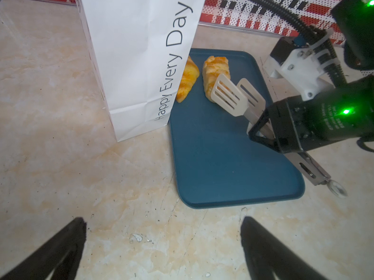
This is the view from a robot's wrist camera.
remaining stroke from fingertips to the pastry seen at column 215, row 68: 327 mm
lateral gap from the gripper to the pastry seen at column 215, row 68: 124 mm right
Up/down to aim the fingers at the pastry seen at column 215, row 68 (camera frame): up
